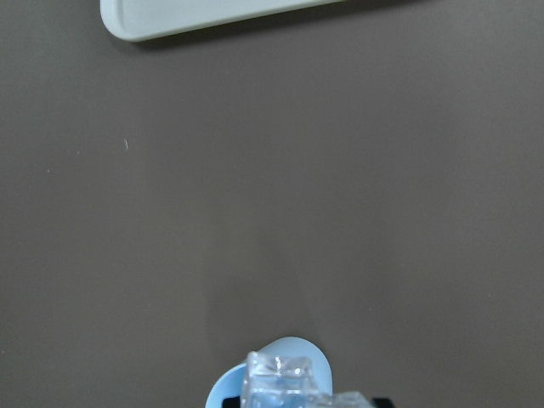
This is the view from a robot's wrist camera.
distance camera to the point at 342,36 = 30 centimeters
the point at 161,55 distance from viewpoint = 34 centimeters
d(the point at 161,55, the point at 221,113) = 8 centimeters
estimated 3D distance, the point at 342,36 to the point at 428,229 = 16 centimeters
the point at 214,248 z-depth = 32 centimeters
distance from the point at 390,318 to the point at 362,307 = 2 centimeters
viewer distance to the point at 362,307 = 29 centimeters
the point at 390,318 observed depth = 29 centimeters
